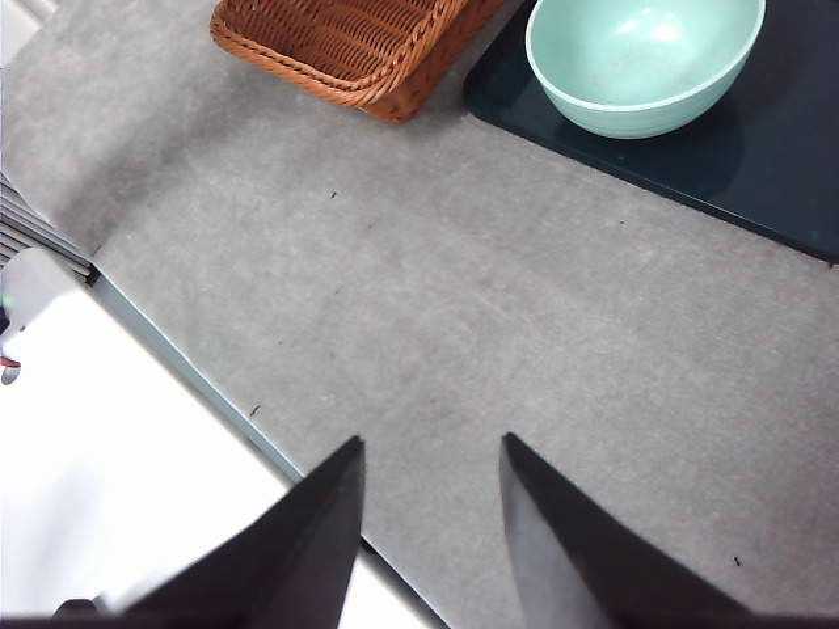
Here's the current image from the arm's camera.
[INFO] Image-frame vertical shift to point the gripper at the mint-green bowl at [631, 68]: up
[INFO] the dark rectangular plate at [755, 164] distance from fingertips (mm): 287
[INFO] the mint-green bowl at [631, 68] side relative to gripper (left/right): right
